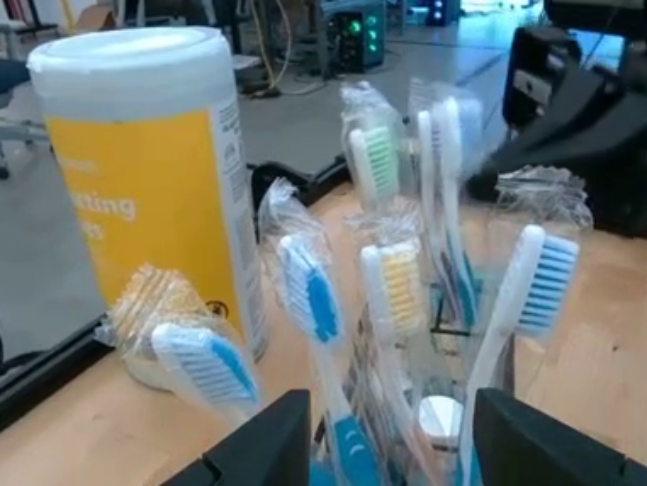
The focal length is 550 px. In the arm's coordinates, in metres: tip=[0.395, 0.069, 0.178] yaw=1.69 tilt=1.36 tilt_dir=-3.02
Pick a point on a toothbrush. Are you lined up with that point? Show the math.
Toothbrush: at (540, 271)
Going straight down, the gripper lands: below the picture
Error right in the picture ≈ 0.042 m
Error up in the picture ≈ 0.044 m
Picture right, in the arm's axes = (cos(yaw), sin(yaw)) = (cos(1.69), sin(1.69)) = (-0.119, 0.993)
Picture up, in the arm's axes = (-sin(yaw), cos(yaw)) = (-0.993, -0.119)
Move = error right × picture right + error up × picture up = 0.042 × (-0.119, 0.993) + 0.044 × (-0.993, -0.119) = (-0.049, 0.036) m
New position = tip + move = (0.395, 0.069) + (-0.049, 0.036) = (0.346, 0.105) m
Distance to move = √((-0.049)² + 0.036²) = 0.061 m
Lined up (within 0.02 m)? 0.061 ≥ 0.02, so no
